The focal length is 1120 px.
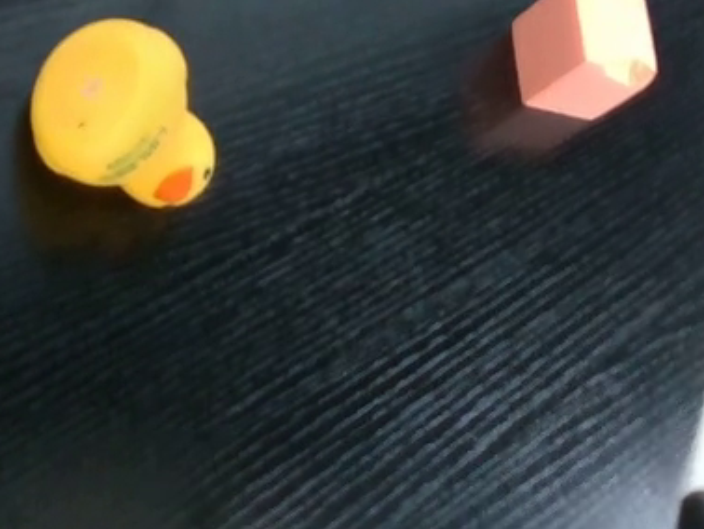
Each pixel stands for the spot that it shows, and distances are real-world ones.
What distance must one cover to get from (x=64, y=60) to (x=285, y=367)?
113mm

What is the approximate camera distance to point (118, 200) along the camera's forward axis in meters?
0.34

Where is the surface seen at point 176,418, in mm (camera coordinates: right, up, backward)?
(-51, -45, -326)

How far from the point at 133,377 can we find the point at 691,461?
221 mm

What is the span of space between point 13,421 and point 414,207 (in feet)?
0.54

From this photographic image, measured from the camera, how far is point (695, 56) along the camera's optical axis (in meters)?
0.53

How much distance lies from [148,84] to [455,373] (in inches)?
5.75

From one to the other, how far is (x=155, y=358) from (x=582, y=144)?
215mm

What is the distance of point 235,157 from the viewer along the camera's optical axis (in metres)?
0.37

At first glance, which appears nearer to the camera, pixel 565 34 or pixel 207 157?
pixel 207 157

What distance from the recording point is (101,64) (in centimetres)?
31.5

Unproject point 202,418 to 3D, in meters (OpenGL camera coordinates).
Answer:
(-0.044, -0.045, -0.330)

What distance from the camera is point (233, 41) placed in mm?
390

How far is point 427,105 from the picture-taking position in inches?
16.80

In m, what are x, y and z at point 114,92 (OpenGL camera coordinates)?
(-0.065, 0.047, -0.311)

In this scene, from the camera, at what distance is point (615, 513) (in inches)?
15.66

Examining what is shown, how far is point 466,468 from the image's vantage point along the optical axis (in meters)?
0.37

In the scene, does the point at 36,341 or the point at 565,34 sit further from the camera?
the point at 565,34

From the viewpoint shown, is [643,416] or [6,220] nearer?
[6,220]

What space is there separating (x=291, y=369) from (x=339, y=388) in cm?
1.8

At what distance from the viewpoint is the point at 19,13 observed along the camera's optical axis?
1.150ft
